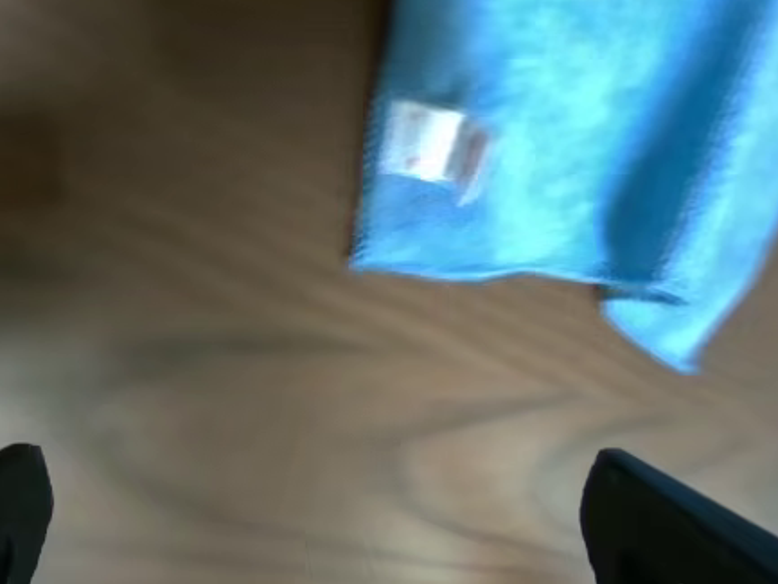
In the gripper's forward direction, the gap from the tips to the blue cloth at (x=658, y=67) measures 5.8 in.
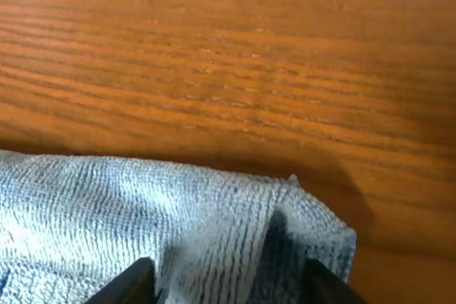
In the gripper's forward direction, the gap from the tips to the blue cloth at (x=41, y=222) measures 0.7 in.
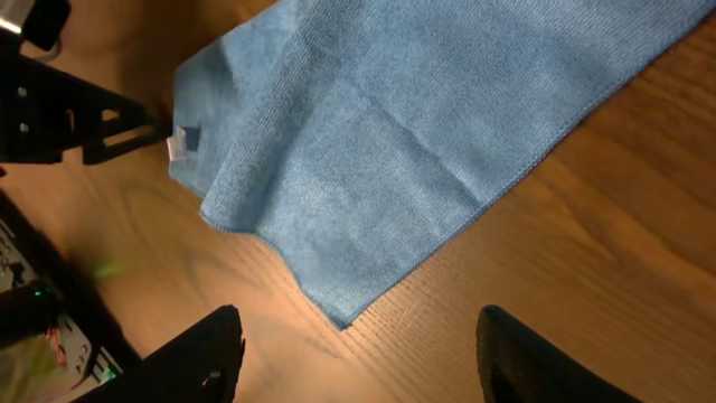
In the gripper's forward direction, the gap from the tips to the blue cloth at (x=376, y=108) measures 6.9 in.
